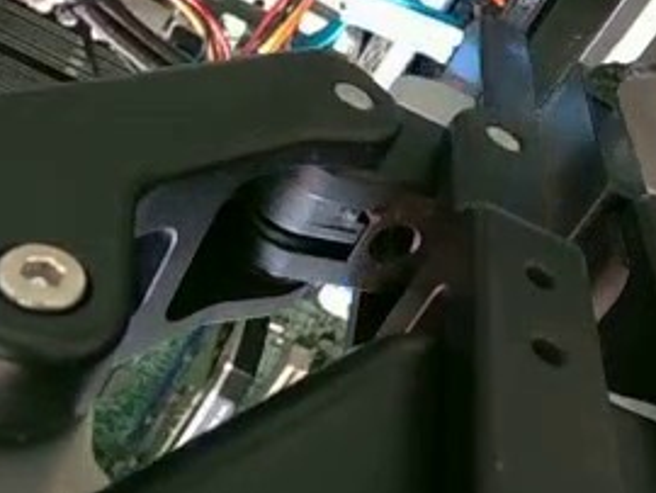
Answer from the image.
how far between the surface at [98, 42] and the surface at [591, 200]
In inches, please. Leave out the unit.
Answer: 10.2
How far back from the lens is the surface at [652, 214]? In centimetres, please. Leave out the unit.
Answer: 11.9
